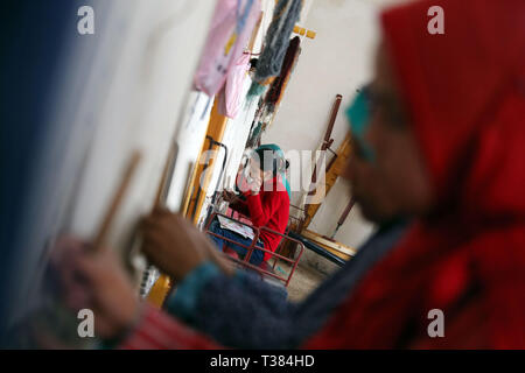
Prompt: Am I right that the wooden stick near [116, 202] is wider than 0.1 feet?
A) Yes
B) No
Response: B)

Prompt: From this vantage point, how far off is the wooden stick near [116, 202]?
A) 3.8 feet
B) 2.5 feet
Response: B)

Prompt: Tell me how far into the scene the woman in red sweater near [260, 205] sits, measured from the camera.
A) 22.0 feet
B) 9.3 feet
C) 14.3 feet
Response: B)

